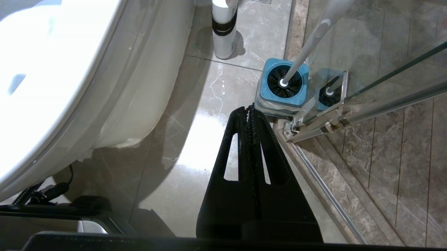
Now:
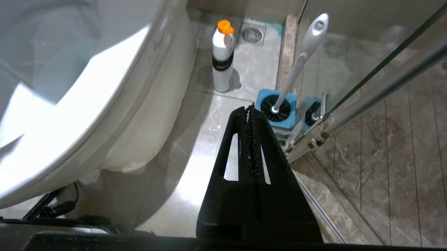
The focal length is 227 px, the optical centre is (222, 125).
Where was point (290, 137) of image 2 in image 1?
[298, 113]
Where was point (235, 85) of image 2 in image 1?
[238, 50]
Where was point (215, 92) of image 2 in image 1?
[215, 59]
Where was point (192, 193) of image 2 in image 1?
[192, 170]
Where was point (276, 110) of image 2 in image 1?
[285, 83]
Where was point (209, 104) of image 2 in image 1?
[209, 72]
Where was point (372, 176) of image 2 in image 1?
[384, 154]
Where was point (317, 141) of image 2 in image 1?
[333, 125]
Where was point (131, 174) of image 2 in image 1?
[127, 151]
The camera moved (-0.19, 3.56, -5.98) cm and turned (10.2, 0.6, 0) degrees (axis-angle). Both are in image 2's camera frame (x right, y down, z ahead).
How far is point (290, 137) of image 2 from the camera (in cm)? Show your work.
Same point in image 1: (298, 113)
Lens distortion: small
Without the rotation = (298, 113) rotated by (-10.2, -0.6, 0) degrees = (296, 154)
Parallax in y = 154 - 137 = 17 px
Pixels from centre = 154 - 125 = 29 px
Depth = (focal length * move down - pixels from centre * move ahead) / parallax = (227 * 3.56 - 29 * (-5.98)) / 17 = (808.12 - (-173.42)) / 17 = 981.54 / 17 = 57.7 cm
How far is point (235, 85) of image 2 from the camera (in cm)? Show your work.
Same point in image 1: (238, 50)
Lens distortion: small
Without the rotation = (238, 50) rotated by (-10.2, -0.6, 0) degrees = (235, 93)
Parallax in y = 93 - 85 = 8 px, too small to triangulate
Depth ≈ 75.7 cm
